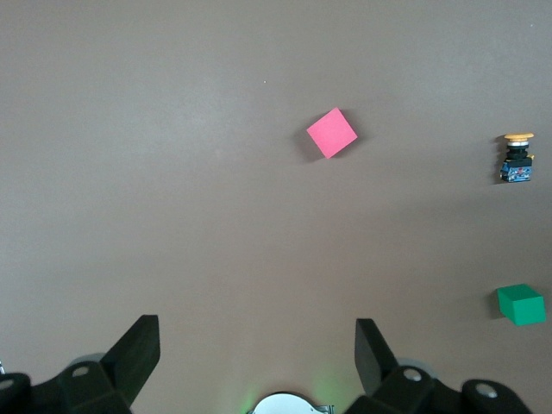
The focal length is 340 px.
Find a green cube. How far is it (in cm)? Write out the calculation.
Position in the image: (522, 305)
Endpoints: (518, 285), (525, 324)
Apparent size = sqrt((525 - 518)^2 + (324 - 285)^2) = 40 px
Real size: about 6.8 cm
Depth = focal length * real size / apparent size = 340 * 6.8 / 40 = 57.8 cm
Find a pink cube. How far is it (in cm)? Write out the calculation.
Position in the image: (332, 133)
Endpoints: (317, 143), (347, 122)
Apparent size = sqrt((347 - 317)^2 + (143 - 122)^2) = 37 px
Real size: about 5.8 cm
Depth = focal length * real size / apparent size = 340 * 5.8 / 37 = 53.3 cm
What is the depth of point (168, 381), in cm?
74.3
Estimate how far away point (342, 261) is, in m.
0.64
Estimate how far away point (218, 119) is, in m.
0.60
